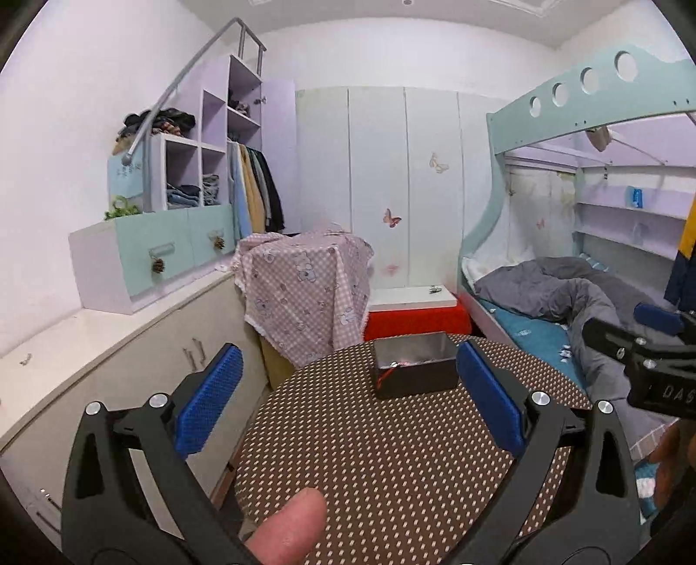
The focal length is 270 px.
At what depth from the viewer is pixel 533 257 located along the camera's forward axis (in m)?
1.753

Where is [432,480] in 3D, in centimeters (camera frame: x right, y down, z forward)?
(10.0, 25.5, 23.7)

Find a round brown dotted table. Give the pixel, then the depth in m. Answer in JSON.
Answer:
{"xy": [392, 456], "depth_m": 0.284}

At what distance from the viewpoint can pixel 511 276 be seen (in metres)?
1.458

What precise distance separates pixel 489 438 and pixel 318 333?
3.130 ft

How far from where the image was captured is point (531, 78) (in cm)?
140.4

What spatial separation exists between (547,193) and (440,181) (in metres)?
0.934

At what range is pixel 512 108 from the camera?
1176 mm

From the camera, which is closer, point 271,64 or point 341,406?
point 341,406

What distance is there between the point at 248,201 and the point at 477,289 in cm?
141.3

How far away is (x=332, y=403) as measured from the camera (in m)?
0.401

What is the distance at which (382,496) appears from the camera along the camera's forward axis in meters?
0.223

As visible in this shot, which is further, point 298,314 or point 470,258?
point 470,258

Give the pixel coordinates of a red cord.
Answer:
[385, 375]

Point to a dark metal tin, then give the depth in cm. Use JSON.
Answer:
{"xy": [416, 373], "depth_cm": 38.7}

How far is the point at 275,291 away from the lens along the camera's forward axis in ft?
3.861

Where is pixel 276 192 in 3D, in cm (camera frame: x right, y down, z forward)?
(-45.8, -48.0, 161.0)

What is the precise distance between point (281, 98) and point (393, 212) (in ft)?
3.658

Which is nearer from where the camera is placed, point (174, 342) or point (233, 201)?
point (174, 342)

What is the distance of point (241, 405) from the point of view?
3.399 ft
